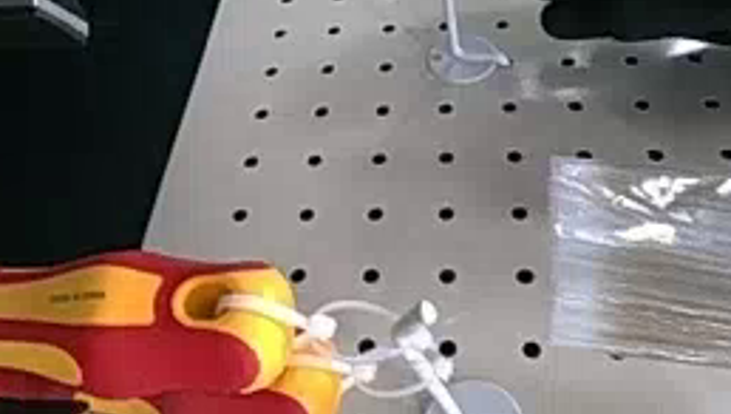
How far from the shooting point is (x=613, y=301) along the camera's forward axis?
123mm

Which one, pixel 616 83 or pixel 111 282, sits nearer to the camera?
pixel 111 282

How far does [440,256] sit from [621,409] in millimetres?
83

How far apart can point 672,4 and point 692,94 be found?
8.9 centimetres

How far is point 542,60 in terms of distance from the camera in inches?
11.70

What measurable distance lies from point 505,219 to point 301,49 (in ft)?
0.473

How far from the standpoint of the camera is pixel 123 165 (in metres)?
0.322

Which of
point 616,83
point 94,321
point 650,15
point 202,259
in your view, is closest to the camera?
point 94,321

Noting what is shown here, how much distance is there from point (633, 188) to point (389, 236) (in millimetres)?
122

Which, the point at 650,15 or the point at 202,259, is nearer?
the point at 650,15

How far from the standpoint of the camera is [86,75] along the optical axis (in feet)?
1.212

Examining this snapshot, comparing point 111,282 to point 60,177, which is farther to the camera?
point 60,177

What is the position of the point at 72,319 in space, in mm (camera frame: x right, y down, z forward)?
(-58, 22, 120)

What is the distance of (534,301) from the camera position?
0.225 meters

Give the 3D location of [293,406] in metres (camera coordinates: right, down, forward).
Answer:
(-0.016, 0.045, 0.138)

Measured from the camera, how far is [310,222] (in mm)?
257

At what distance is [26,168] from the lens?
1.071 ft

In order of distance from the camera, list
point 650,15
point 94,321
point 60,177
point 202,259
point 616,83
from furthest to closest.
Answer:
point 60,177
point 616,83
point 202,259
point 650,15
point 94,321

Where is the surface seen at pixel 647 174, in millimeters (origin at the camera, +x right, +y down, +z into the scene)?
(65, -7, 141)

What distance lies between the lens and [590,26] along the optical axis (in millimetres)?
221

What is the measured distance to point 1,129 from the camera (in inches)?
13.65

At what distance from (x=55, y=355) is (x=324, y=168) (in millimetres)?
164

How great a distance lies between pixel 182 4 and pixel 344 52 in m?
0.142
